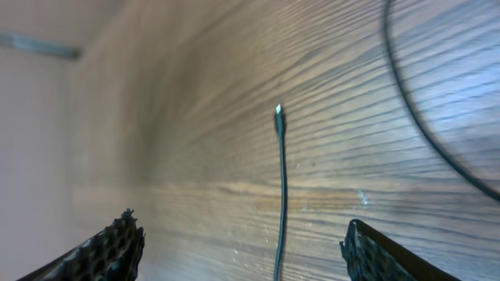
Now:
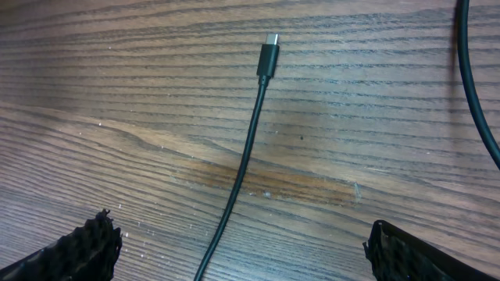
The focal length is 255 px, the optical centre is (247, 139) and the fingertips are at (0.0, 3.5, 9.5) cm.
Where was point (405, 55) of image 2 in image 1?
[362, 87]
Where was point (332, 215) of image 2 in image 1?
[351, 217]
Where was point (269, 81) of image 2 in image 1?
[285, 134]
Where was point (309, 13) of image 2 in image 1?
[295, 84]
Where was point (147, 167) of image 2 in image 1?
[237, 206]
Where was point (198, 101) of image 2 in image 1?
[252, 159]
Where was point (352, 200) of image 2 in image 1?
[361, 202]
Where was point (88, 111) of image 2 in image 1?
[204, 179]
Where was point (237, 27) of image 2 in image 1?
[261, 108]
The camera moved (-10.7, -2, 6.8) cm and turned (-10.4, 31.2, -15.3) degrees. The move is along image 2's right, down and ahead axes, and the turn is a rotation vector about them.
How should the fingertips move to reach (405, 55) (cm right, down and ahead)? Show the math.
Same point in image 1: (362, 87)
Lens distortion: small
Without the rotation = (362, 87) rotated by (10.4, -31.2, 15.3) degrees = (234, 57)
Shift in x = 234 − 405 = -171 px
Pixels from centre = 234 − 247 = -13 px
Depth = (focal length × move right − pixels from centre × move ahead) ÷ shift = (255 × (-10.7) − (-13) × 6.8) ÷ (-171) = (-2728.5 − (-88.4)) ÷ (-171) = -2640.1 ÷ (-171) = 15.4 cm
Right of the camera = (x − centre x) × depth ÷ focal length = (405 − 247) × 15.4 ÷ 255 = 9.5 cm
Down from the camera = (y − centre y) × depth ÷ focal length = (55 − 139) × 15.4 ÷ 255 = -5.1 cm
From the fingertips = (right, down, depth) − fingertips = (9.5, -5.1, 15.4) − (0.0, 3.5, 9.5) = (9.5, -8.6, 5.9) cm
If I closed now, would that point be between the fingertips? no
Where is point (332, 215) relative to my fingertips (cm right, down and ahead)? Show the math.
Same point in image 1: (351, 217)
Lens distortion: small
Without the rotation = (351, 217) rotated by (10.4, -31.2, 15.3) degrees = (191, 170)
Shift in x = 191 − 332 = -141 px
Pixels from centre = 191 − 247 = -56 px
Depth = (focal length × move right − pixels from centre × move ahead) ÷ shift = (255 × (-10.7) − (-56) × 6.8) ÷ (-141) = (-2728.5 − (-380.8)) ÷ (-141) = -2347.7 ÷ (-141) = 16.7 cm
Right of the camera = (x − centre x) × depth ÷ focal length = (332 − 247) × 16.7 ÷ 255 = 5.6 cm
Down from the camera = (y − centre y) × depth ÷ focal length = (215 − 139) × 16.7 ÷ 255 = 5.0 cm
From the fingertips = (right, down, depth) − fingertips = (5.6, 5.0, 16.7) − (0.0, 3.5, 9.5) = (5.6, 1.5, 7.2) cm
If I closed now, would that point be between the fingertips? no
